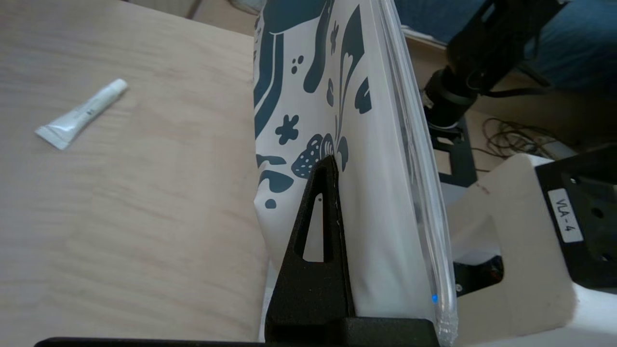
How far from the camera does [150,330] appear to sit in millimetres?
186

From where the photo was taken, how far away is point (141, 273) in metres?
0.202

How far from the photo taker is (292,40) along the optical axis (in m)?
0.174

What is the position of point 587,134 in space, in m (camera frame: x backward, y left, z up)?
(-1.697, -1.513, 0.246)

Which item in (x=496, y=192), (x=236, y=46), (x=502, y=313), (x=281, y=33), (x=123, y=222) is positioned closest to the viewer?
(x=281, y=33)

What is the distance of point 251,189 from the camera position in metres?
0.254

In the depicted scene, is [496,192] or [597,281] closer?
[597,281]

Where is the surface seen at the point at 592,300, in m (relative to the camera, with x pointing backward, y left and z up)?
(-0.196, -0.177, -0.075)

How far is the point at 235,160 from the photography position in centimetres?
26.2

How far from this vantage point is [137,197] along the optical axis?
22.6cm

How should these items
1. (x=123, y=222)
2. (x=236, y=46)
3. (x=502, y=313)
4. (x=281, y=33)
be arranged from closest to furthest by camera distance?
1. (x=281, y=33)
2. (x=123, y=222)
3. (x=502, y=313)
4. (x=236, y=46)

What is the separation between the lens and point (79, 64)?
0.270 meters

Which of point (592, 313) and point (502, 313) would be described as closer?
point (592, 313)

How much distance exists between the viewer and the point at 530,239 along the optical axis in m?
0.236

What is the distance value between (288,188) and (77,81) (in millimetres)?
235

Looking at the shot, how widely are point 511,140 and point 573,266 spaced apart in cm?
170.7

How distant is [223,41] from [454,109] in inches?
15.39

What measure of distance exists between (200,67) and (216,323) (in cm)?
23.0

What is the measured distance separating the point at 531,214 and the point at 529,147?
5.561ft

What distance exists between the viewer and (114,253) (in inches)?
8.02

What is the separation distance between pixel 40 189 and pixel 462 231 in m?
0.361

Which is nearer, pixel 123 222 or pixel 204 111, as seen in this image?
pixel 123 222

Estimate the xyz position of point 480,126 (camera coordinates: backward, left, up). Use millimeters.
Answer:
(-1630, -890, 275)
